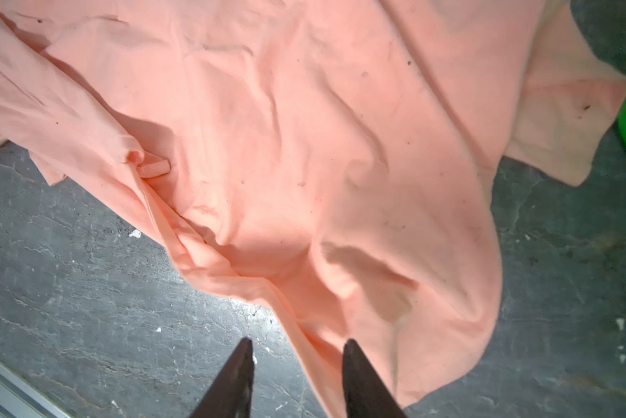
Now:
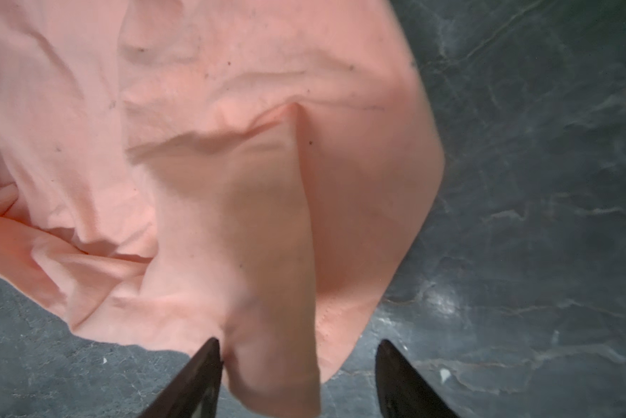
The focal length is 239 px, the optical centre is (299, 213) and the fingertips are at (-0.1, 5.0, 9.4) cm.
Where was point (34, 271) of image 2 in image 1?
[179, 244]
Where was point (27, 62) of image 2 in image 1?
[256, 112]
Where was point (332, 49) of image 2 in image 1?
[458, 277]
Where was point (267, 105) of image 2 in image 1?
[416, 277]
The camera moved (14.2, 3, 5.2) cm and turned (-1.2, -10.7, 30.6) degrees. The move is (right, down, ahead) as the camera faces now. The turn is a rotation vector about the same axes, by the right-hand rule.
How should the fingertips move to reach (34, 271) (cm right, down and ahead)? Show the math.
Same point in image 1: (179, 244)
Lens distortion: small
Corrected for the turn = (179, 244) rotated by (1.2, 10.7, -30.6) degrees = (257, 279)
Shift in x = 257 − 34 = 223 px
Pixels from centre = 257 − 299 = -42 px
Depth = (focal length × move right − pixels from centre × move ahead) ÷ shift = (239 × 14.2 − (-42) × 5.2) ÷ 223 = (3393.8 − (-218.4)) ÷ 223 = 3612.2 ÷ 223 = 16.2 cm
Right of the camera ≈ -18.0 cm
Down from the camera ≈ 3.7 cm
Offset = (right, down, depth) − fingertips = (-18.0, 3.7, 16.2) − (-0.1, 5.0, 9.4) = (-17.9, -1.3, 6.8) cm
Would closing now pinch that exact spot? no
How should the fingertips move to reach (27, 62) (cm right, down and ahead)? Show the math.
Same point in image 1: (256, 112)
Lens distortion: small
Corrected for the turn = (256, 112) rotated by (1.2, 10.7, -30.6) degrees = (254, 134)
Shift in x = 254 − 27 = 227 px
Pixels from centre = 254 − 299 = -45 px
Depth = (focal length × move right − pixels from centre × move ahead) ÷ shift = (239 × 14.2 − (-45) × 5.2) ÷ 227 = (3393.8 − (-234)) ÷ 227 = 3627.8 ÷ 227 = 16.0 cm
Right of the camera ≈ -18.3 cm
Down from the camera ≈ -9.6 cm
Offset = (right, down, depth) − fingertips = (-18.3, -9.6, 16.0) − (-0.1, 5.0, 9.4) = (-18.2, -14.6, 6.6) cm
Would closing now pinch that exact spot? no
